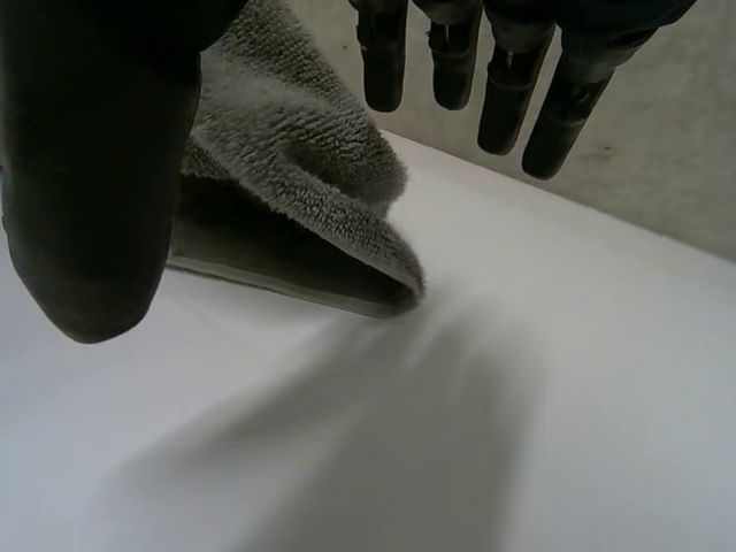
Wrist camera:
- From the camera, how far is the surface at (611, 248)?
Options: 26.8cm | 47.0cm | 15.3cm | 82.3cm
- 47.0cm
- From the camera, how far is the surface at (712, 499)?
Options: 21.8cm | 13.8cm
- 21.8cm
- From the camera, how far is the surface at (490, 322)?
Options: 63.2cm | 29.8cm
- 29.8cm
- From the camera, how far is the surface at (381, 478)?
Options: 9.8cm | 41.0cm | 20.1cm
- 20.1cm
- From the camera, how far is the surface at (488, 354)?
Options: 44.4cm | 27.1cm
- 27.1cm
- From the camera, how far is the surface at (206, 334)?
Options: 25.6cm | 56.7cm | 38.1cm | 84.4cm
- 25.6cm
